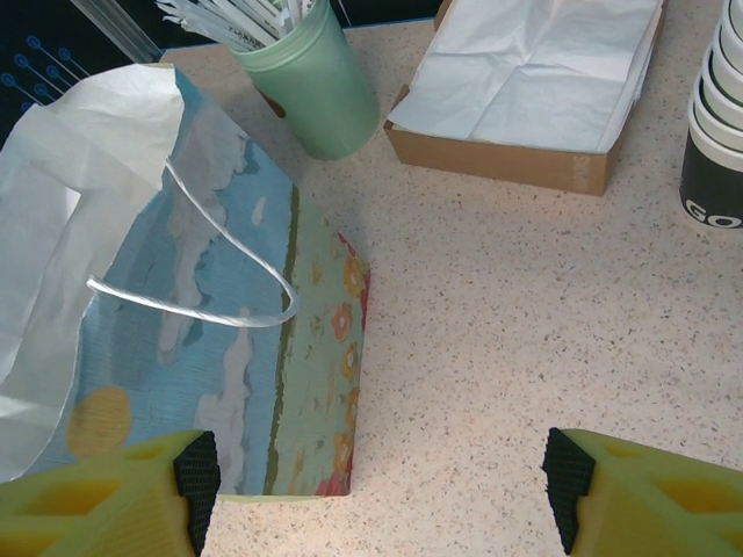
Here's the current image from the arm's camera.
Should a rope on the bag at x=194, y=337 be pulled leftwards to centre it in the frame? No.
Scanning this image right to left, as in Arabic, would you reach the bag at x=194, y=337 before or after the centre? After.
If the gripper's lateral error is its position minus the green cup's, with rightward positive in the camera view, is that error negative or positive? Positive.
